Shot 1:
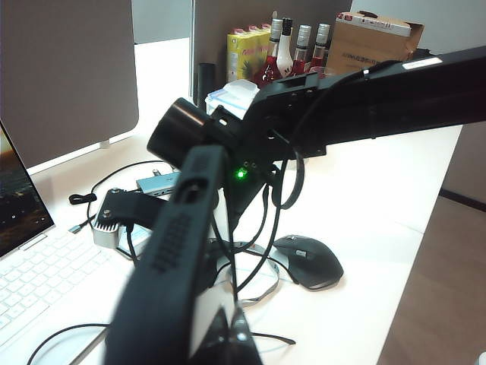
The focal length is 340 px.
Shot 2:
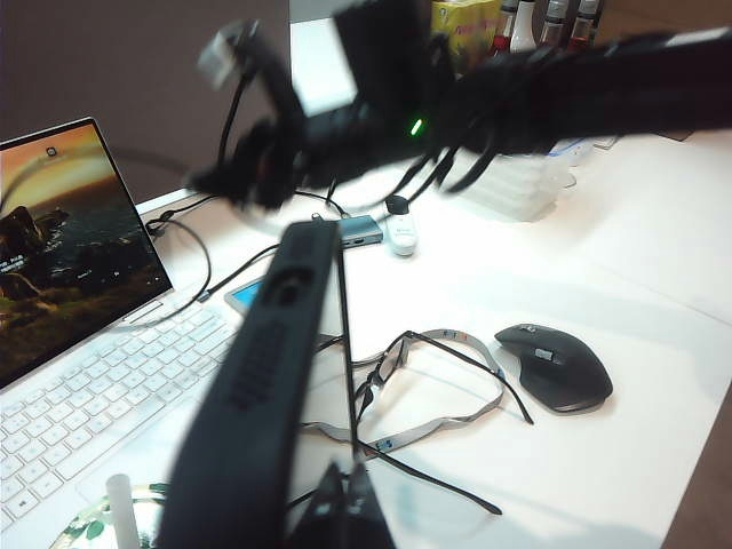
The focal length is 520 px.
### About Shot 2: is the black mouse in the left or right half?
right

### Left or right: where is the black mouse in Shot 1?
right

